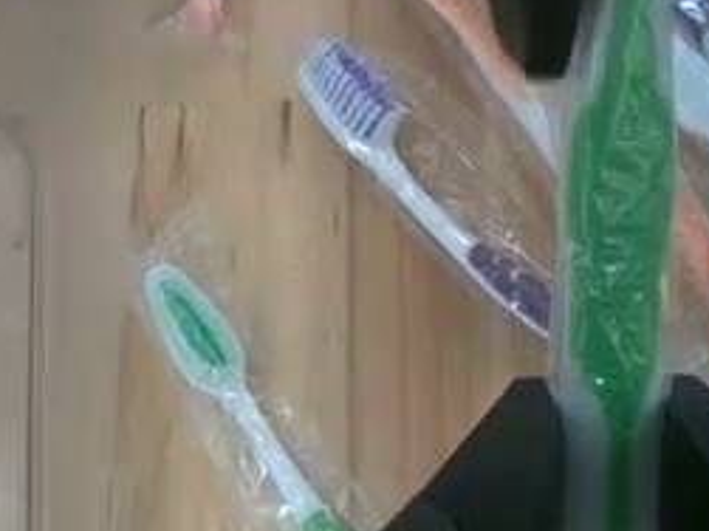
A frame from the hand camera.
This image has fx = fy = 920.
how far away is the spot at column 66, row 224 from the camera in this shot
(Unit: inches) Approximately 9.4 in
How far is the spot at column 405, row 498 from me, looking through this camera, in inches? Approximately 8.1 in
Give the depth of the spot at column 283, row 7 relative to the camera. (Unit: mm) Approximately 244 mm
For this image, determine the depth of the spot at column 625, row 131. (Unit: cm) Approximately 8.7 cm
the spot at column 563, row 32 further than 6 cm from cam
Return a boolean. True
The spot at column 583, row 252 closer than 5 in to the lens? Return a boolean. True
